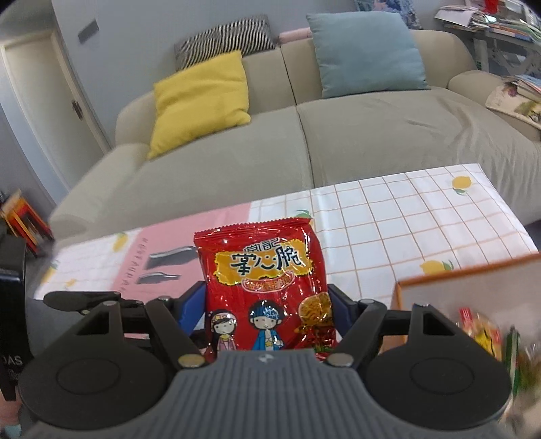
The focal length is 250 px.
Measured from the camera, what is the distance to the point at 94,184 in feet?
2.776

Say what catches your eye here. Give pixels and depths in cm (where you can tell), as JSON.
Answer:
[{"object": "tablecloth", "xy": [405, 216], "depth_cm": 35.4}, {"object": "sofa", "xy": [389, 134], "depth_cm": 53.5}, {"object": "door", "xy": [43, 101]}, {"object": "red bag", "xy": [267, 287], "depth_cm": 13.0}, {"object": "box", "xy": [456, 269]}]

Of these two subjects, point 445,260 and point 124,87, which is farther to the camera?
point 124,87

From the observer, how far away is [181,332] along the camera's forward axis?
69 millimetres

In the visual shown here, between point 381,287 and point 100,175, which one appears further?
point 100,175

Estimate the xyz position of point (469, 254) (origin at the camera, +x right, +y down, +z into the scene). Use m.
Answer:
(0.276, 0.036, 0.264)

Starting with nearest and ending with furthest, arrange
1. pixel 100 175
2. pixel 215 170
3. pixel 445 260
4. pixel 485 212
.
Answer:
pixel 445 260 → pixel 485 212 → pixel 215 170 → pixel 100 175

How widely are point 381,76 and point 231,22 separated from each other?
0.744m

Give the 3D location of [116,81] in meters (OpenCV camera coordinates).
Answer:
(-0.897, -0.875, 1.115)

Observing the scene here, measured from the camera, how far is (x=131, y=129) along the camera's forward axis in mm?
1116

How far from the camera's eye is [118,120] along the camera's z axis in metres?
1.119

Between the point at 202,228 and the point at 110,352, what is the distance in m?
0.442

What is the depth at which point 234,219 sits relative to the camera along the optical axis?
0.477 m

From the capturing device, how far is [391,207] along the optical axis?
37.9 cm

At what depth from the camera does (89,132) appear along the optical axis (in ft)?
7.411

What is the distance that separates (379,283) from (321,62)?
2.912 ft

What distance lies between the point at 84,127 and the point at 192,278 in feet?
9.701

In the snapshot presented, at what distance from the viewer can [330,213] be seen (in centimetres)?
41.1
